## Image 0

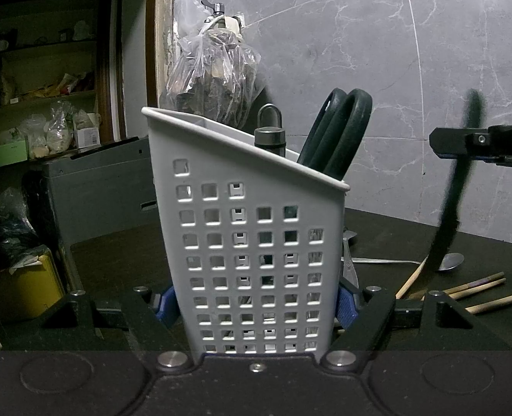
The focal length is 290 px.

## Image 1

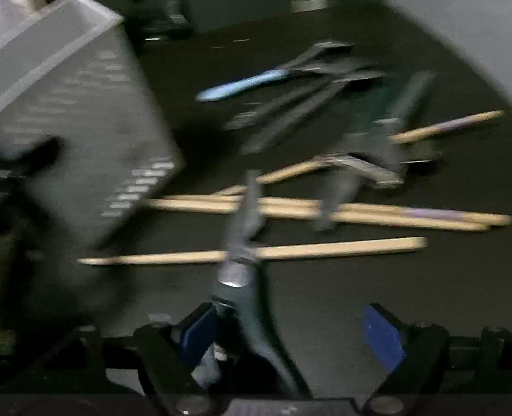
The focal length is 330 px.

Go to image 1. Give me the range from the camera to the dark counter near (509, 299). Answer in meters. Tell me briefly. It's about 0.140 meters away.
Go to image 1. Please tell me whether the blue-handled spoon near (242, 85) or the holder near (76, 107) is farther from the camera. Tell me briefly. the blue-handled spoon
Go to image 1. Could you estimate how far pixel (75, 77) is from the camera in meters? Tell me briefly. 0.185 meters.
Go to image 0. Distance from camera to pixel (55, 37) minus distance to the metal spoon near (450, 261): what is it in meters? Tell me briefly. It's 1.029 meters farther away.
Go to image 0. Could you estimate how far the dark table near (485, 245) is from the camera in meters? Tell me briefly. It's 0.328 meters away.
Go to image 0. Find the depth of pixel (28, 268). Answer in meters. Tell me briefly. 1.115 meters, roughly.
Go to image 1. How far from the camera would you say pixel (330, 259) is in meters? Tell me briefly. Roughly 0.191 meters.
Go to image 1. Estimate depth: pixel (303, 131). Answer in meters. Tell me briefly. Somewhere near 0.278 meters.
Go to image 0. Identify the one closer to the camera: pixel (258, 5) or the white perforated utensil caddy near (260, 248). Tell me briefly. the white perforated utensil caddy near (260, 248)
